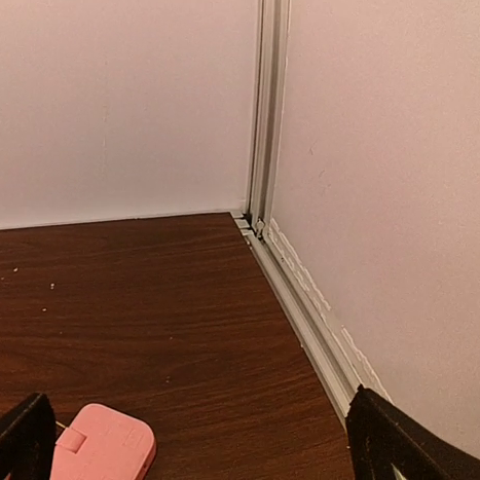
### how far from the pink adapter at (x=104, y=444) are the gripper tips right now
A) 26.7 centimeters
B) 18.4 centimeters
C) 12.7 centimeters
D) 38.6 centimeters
C)

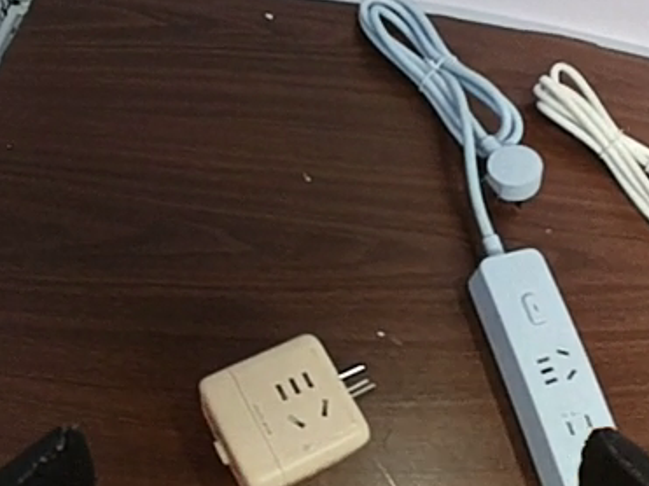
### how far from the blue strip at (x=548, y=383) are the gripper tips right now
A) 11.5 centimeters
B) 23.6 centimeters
B)

